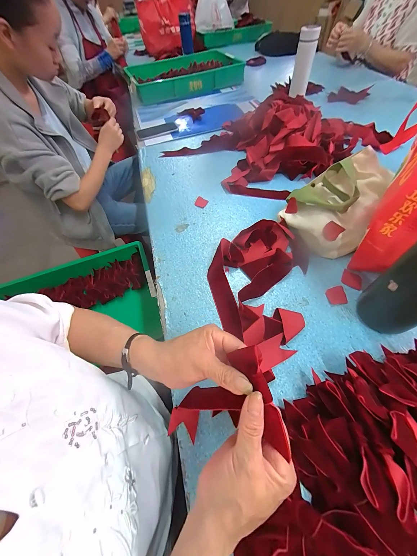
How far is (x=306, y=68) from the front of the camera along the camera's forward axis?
2.581 ft

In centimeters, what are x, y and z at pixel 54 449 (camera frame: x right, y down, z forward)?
(-12.5, 14.0, 17.1)

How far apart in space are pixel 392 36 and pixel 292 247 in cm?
140.9

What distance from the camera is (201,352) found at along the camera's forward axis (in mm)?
227

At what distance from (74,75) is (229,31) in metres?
1.156

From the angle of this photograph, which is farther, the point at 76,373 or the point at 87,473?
the point at 76,373

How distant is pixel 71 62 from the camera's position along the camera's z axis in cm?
127.6

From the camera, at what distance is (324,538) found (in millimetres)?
211

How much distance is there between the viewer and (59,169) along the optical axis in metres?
0.607

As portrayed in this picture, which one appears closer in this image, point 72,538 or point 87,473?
point 72,538

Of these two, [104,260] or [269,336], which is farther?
[104,260]

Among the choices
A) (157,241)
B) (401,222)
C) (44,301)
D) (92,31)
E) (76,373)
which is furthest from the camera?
(92,31)

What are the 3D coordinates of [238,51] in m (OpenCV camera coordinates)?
(0.223, -1.681, 1.560)

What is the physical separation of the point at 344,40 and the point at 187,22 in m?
0.801

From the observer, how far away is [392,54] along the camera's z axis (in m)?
1.003

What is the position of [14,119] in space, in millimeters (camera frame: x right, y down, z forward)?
(-483, -395, 524)

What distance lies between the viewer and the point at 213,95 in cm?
100.9

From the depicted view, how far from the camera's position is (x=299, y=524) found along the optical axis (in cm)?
22.2

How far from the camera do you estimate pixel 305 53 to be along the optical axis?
0.738m

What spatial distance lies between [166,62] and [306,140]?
1.110 metres

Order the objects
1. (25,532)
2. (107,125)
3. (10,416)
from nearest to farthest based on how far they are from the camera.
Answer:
(25,532), (10,416), (107,125)

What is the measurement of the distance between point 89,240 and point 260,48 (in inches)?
66.60

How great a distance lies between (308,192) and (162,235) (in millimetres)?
343
